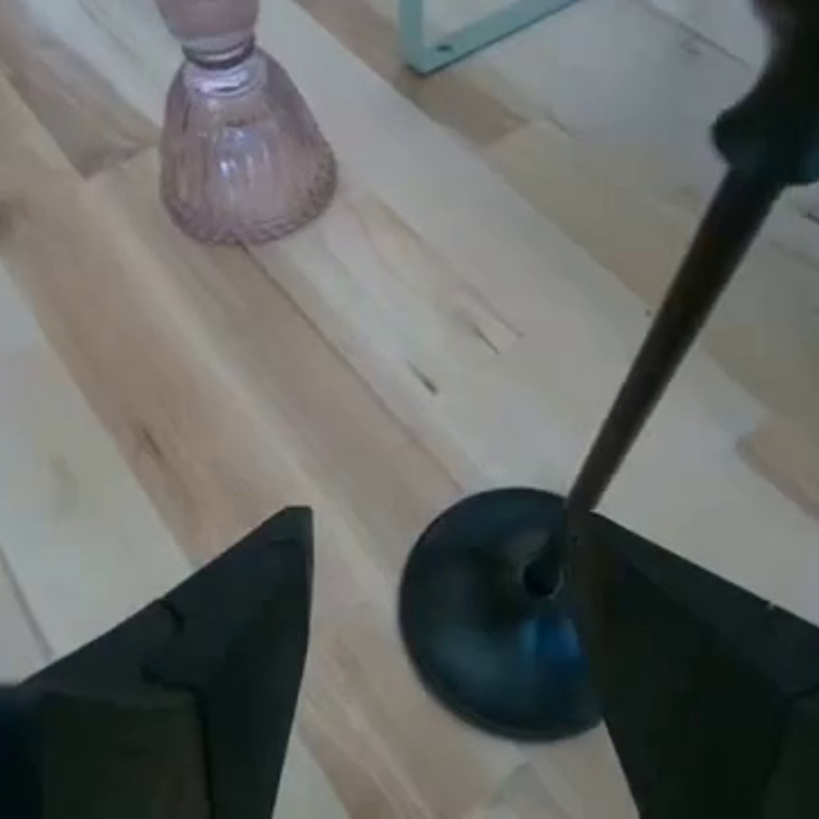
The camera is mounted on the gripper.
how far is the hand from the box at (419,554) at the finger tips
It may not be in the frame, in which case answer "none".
none
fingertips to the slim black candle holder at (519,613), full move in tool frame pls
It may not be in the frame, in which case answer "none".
1.1 inches to the right, 2.4 inches down and 2.7 inches forward in the gripper frame.
